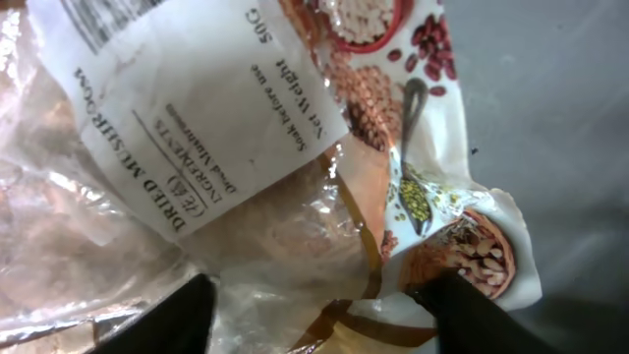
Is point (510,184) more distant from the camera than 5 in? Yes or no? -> no
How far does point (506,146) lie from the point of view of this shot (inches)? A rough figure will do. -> The estimated depth of point (506,146) from the camera is 3 in.
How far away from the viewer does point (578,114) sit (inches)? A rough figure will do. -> Point (578,114) has a depth from the camera of 3 in.
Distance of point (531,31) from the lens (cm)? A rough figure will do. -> Point (531,31) is at a depth of 8 cm.
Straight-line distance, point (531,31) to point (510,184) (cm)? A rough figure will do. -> Straight-line distance, point (531,31) to point (510,184): 4 cm.
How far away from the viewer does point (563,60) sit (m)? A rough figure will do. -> Point (563,60) has a depth from the camera of 0.08 m.
